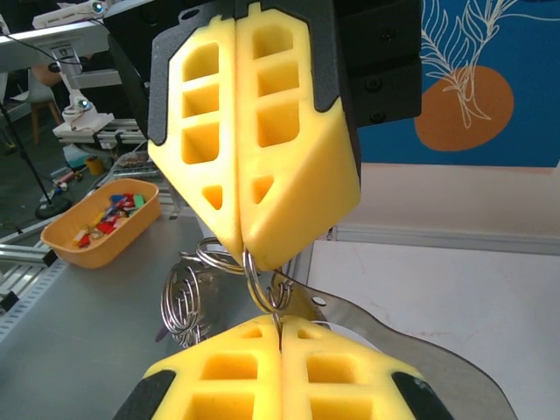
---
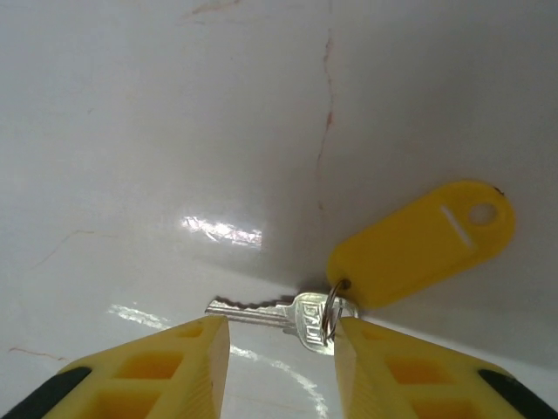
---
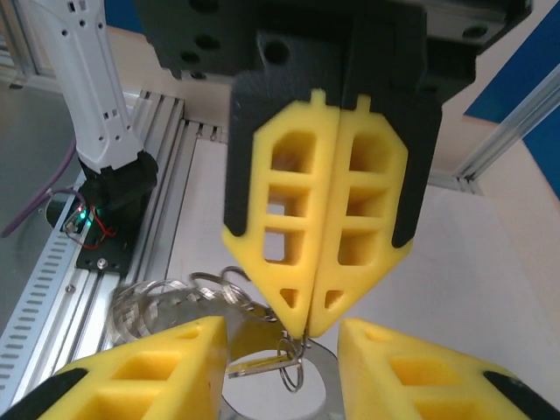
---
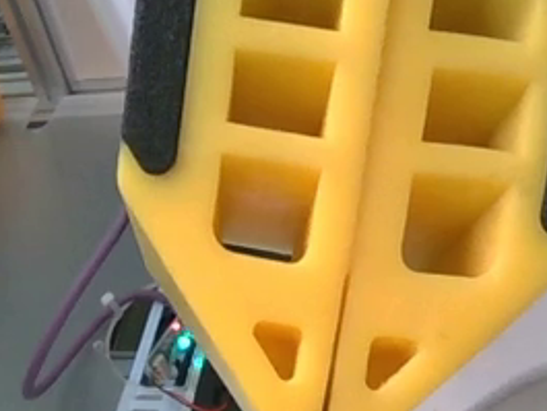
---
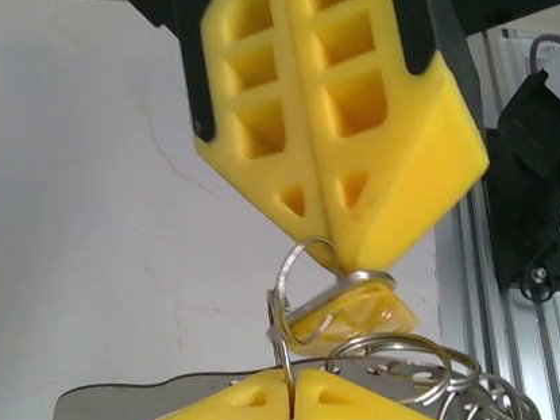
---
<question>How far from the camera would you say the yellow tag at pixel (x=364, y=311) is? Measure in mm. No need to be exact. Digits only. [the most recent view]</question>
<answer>104</answer>
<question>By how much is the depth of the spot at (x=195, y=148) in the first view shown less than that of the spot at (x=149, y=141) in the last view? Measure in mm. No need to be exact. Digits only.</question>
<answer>487</answer>
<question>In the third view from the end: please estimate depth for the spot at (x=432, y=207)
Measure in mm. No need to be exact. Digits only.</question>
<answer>749</answer>
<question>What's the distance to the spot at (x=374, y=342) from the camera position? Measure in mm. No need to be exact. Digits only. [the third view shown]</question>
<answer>75</answer>
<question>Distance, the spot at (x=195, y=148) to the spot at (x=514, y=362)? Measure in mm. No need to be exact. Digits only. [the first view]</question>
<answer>589</answer>
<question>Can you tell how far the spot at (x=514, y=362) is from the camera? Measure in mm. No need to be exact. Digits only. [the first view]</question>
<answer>490</answer>
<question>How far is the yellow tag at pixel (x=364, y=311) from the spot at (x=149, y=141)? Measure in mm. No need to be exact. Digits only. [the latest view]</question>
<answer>506</answer>
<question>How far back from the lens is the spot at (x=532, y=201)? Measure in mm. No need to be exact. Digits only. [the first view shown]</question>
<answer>696</answer>
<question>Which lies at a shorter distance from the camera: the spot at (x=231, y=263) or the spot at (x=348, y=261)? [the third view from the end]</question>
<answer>spot at (x=348, y=261)</answer>
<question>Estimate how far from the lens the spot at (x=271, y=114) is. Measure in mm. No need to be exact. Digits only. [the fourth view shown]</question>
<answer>89</answer>
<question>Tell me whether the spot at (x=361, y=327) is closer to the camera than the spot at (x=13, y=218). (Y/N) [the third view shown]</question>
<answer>Y</answer>
